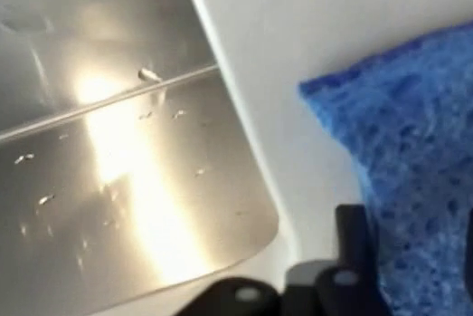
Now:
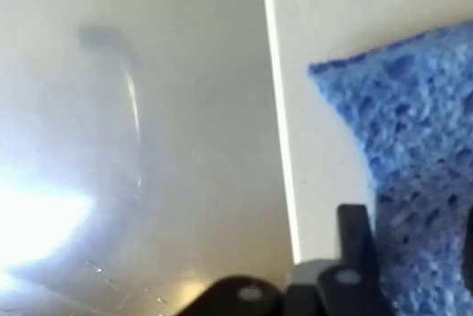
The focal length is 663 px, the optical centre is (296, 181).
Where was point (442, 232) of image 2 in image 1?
moved
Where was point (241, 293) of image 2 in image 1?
on the gripper
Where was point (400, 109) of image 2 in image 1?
moved
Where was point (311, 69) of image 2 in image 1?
moved
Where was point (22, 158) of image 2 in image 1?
out of view
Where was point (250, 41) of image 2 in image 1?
out of view
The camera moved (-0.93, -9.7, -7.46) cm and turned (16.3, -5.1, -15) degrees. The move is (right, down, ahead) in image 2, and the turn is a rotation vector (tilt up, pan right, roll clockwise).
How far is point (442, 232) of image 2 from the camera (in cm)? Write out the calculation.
Same point in image 1: it moved, so can't triangulate
Depth by eye ≈ 17.0 cm
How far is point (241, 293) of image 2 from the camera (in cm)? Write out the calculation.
Same point in image 1: it moves with the camera, so can't triangulate
Depth by eye ≈ 11.8 cm
